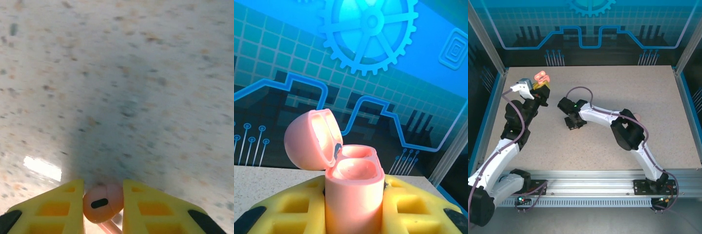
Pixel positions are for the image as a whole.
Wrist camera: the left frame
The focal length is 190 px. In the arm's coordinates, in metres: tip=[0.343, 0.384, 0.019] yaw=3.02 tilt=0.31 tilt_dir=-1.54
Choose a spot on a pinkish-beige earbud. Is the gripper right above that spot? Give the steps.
Pinkish-beige earbud: at (103, 202)
Spot straight below the gripper: (103, 189)
Gap right in the image ≈ 0.000 m
Gap up in the image ≈ -0.003 m
Image right, in the arm's axes = (cos(yaw), sin(yaw)) = (cos(3.02), sin(3.02)) = (-0.993, 0.121)
Image up, in the arm's axes = (-sin(yaw), cos(yaw)) = (-0.121, -0.993)
Move = gap right * image right + gap up * image up = 0.000 * (-0.993, 0.121) + (-0.003) * (-0.121, -0.993) = (0.000, 0.003) m
Target = tip + move = (0.343, 0.384) + (0.000, 0.003) = (0.343, 0.387) m
Length of the move = sqrt(0.000^2 + 0.003^2) = 0.003 m
Lined up (within 0.02 m)? 0.003 < 0.02, so yes
